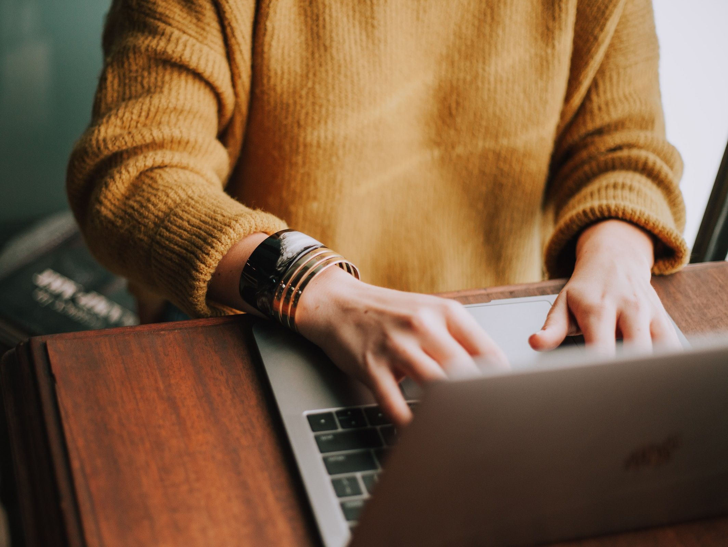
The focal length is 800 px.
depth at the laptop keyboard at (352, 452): 493 mm.
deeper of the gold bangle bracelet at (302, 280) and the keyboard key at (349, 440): The gold bangle bracelet.
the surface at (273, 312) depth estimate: 577 mm.
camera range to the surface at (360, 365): 528 mm.
